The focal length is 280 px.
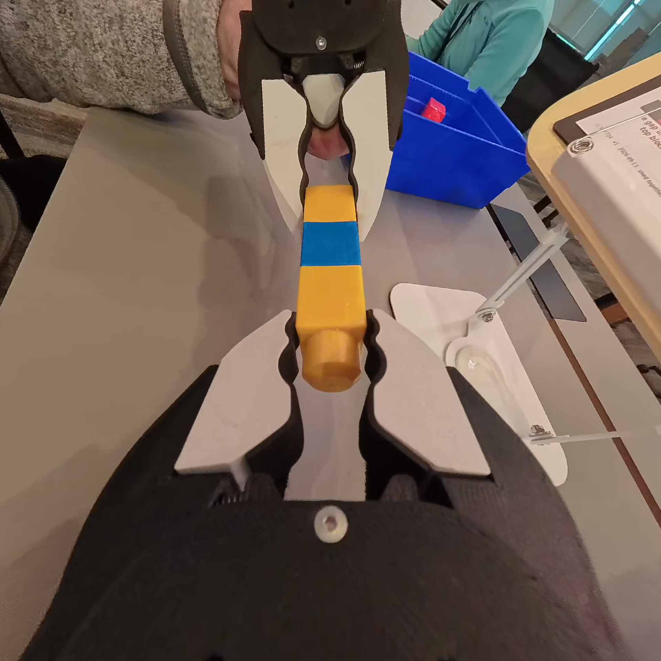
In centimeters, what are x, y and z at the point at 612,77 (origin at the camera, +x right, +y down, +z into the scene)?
(21.3, -19.1, 20.9)

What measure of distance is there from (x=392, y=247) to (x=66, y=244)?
315 millimetres

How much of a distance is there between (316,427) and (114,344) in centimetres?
15.3

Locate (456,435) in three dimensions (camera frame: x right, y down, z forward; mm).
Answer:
(32, 27, 71)

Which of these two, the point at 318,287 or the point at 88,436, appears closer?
the point at 318,287

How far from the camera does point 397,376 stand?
0.294 ft

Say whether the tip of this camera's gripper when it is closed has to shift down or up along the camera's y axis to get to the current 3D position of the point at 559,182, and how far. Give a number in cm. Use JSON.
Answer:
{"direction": "up", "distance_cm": 9.7}

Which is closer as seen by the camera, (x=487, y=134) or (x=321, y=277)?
(x=321, y=277)

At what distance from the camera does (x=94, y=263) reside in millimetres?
208

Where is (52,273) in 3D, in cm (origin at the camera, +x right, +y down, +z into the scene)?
(-19.4, -4.0, 19.4)

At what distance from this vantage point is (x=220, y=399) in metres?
0.080

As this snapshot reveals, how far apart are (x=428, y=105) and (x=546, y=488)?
603 mm

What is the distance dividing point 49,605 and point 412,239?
1.412ft

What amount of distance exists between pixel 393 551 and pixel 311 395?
17.9 centimetres

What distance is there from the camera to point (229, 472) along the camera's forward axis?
63mm

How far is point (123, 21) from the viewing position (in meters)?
0.218

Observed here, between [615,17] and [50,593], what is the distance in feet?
22.977

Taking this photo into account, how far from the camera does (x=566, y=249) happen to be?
8.835ft

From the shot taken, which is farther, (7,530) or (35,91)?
(35,91)

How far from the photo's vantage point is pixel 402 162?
372mm

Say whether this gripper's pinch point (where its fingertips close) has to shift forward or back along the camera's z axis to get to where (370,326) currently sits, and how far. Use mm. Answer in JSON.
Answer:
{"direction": "back", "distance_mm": 21}

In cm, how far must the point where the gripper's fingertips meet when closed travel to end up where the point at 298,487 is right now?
12.5

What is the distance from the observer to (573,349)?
0.402m

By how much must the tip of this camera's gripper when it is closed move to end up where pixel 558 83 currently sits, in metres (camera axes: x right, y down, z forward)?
(0.798, -0.855, 0.824)

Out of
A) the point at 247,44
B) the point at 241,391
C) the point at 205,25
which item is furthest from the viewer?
the point at 205,25

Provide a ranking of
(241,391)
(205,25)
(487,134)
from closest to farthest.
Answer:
(241,391)
(205,25)
(487,134)

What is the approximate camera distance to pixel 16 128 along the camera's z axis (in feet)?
3.643
